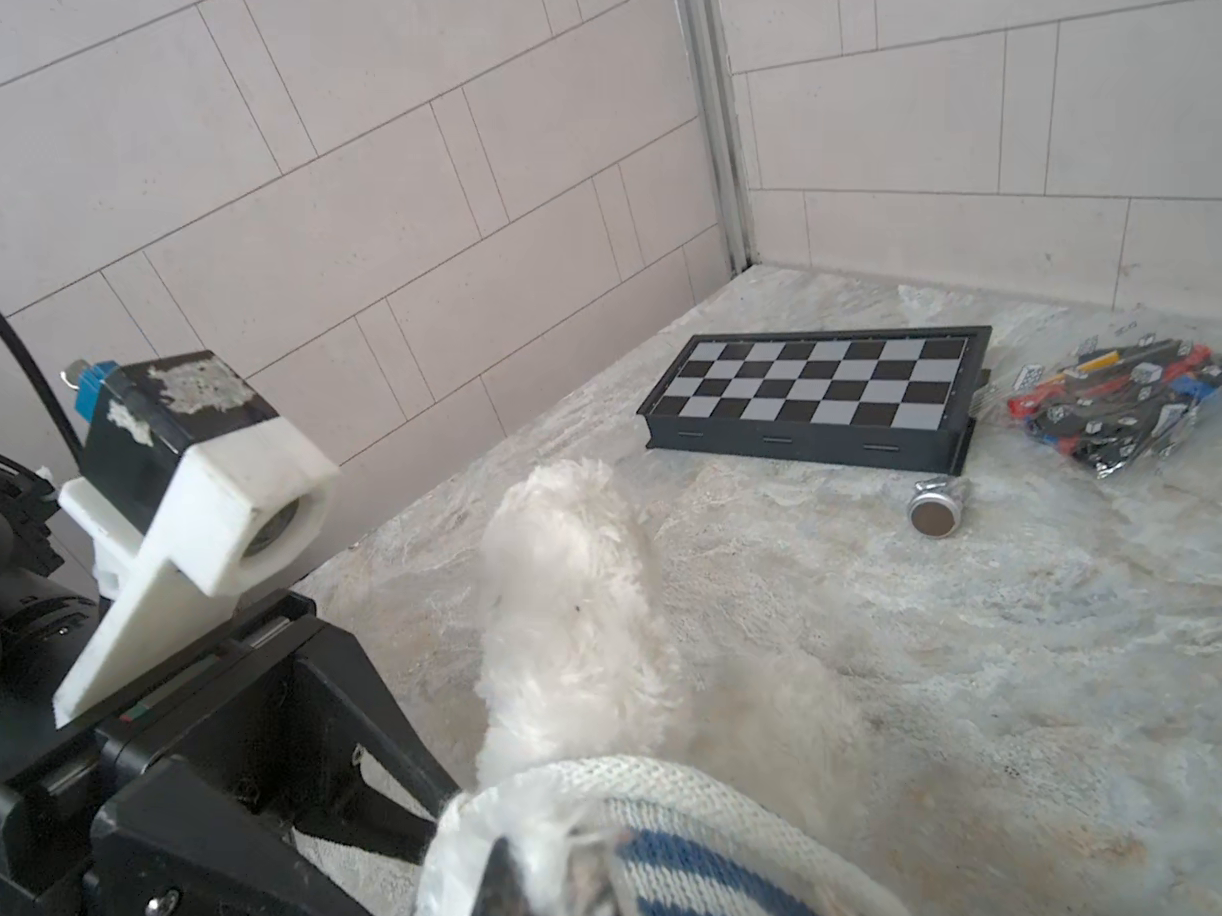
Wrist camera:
What is the longest dimension of the black-and-grey chequered chessboard box at (829, 395)? Round it. ~24 cm
